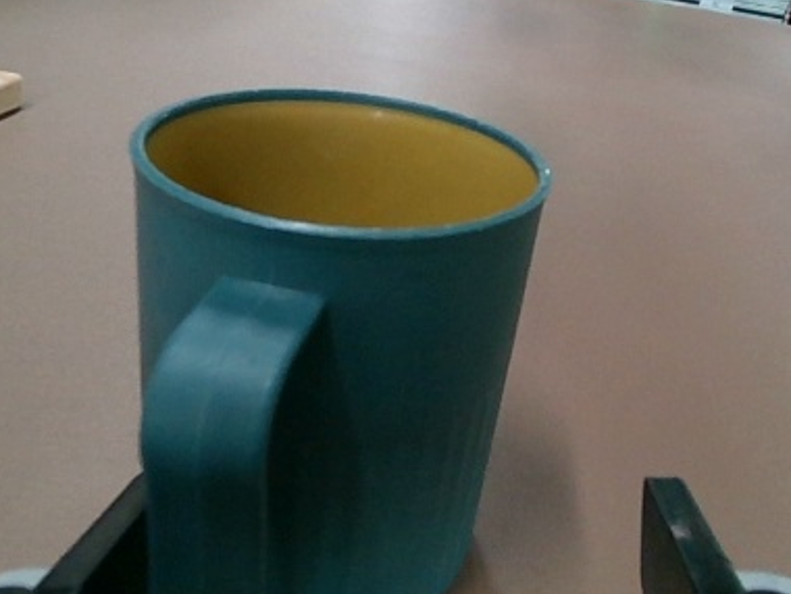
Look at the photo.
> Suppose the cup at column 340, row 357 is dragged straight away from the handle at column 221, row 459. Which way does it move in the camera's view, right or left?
Right
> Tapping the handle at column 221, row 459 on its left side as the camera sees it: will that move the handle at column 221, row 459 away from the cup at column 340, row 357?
No
